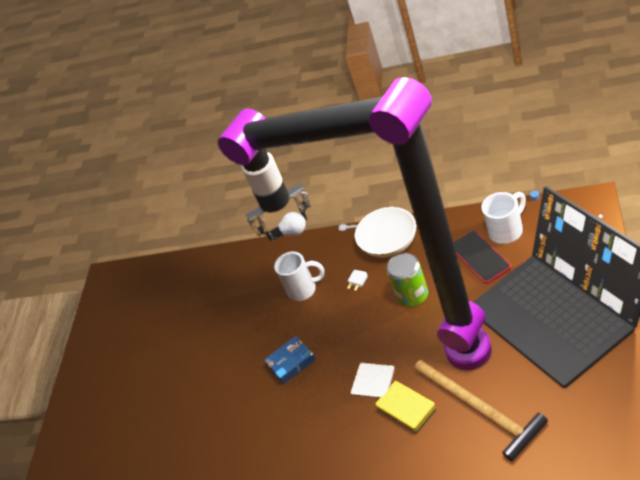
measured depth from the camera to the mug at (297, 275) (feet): 7
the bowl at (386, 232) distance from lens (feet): 8
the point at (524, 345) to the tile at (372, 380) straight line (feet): 1
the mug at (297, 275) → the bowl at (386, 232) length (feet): 1
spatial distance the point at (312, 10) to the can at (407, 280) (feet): 8
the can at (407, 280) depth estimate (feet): 7
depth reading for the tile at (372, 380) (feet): 7
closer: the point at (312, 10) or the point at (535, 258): point at (535, 258)
